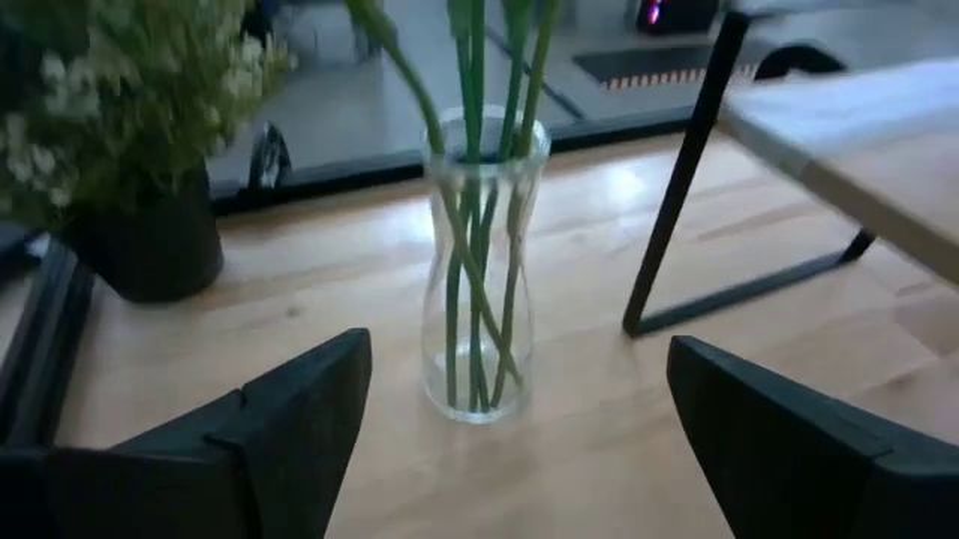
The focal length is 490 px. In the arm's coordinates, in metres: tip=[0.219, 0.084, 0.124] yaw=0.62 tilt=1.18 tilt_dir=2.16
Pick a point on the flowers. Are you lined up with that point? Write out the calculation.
Flowers: at (478, 90)
Going straight down, the gripper lands: below the picture
Offset right in the picture: about -0.014 m
Offset up in the picture: about 0.105 m
Picture right, in the arm's axes = (cos(yaw), sin(yaw)) = (cos(0.62), sin(0.62)) = (0.814, 0.581)
Picture up, in the arm's axes = (-sin(yaw), cos(yaw)) = (-0.581, 0.814)
Move = offset right * picture right + offset up * picture up = -0.014 * (0.814, 0.581) + 0.105 * (-0.581, 0.814) = (-0.072, 0.077) m
Target = tip + move = (0.219, 0.084) + (-0.072, 0.077) = (0.147, 0.161) m
Distance to move = sqrt((-0.072)^2 + 0.077^2) = 0.105 m
Lined up (within 0.02 m)? 0.105 >= 0.02, so no
